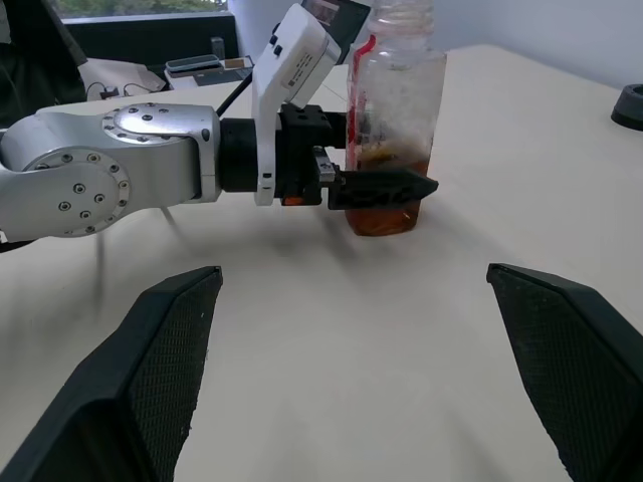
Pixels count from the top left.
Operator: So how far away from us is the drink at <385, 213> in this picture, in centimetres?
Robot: 29.8 cm
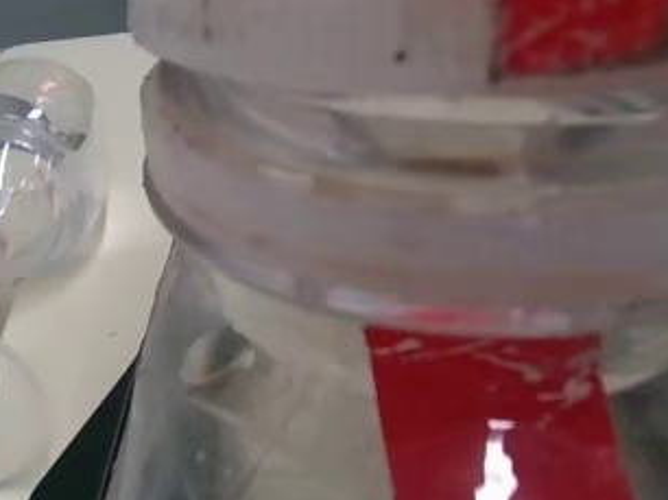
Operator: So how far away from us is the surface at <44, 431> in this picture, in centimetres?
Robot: 25.8 cm
